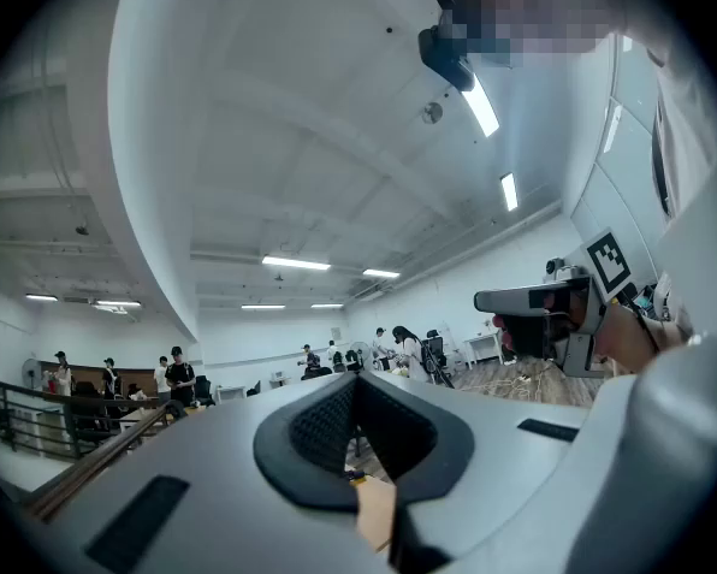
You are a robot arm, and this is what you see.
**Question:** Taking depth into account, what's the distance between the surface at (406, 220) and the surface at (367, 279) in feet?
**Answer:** The distance is about 9.3 ft.

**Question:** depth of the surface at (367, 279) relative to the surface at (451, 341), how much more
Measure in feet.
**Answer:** 5.8 ft, approximately.

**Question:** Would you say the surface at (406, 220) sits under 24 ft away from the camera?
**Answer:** Yes.

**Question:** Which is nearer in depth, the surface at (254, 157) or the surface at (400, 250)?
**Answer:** That would be the surface at (254, 157).

